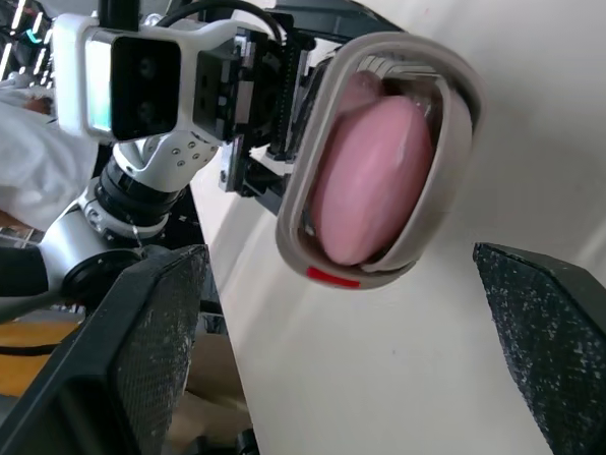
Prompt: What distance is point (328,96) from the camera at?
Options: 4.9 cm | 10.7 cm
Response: 10.7 cm

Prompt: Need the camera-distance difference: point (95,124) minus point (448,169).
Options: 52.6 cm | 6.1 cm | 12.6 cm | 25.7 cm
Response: 6.1 cm

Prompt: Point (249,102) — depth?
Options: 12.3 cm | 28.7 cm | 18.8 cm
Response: 18.8 cm

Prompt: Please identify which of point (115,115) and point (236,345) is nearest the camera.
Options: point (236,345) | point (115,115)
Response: point (115,115)

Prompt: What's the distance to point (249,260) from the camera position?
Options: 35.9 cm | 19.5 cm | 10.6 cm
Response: 35.9 cm

